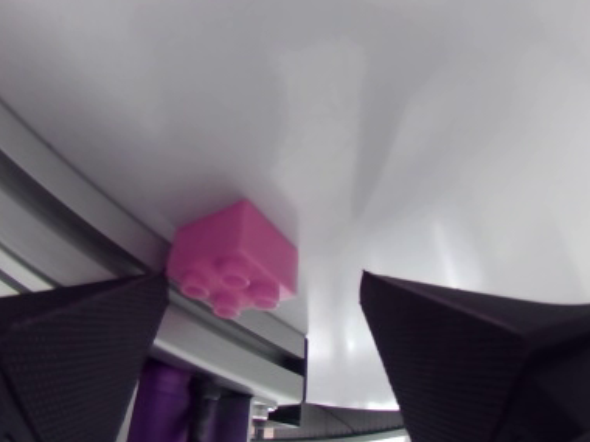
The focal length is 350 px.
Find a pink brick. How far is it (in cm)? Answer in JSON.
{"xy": [233, 258], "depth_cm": 9.8}
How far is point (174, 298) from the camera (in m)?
0.121
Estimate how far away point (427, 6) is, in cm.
6.3
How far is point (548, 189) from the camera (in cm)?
9.6
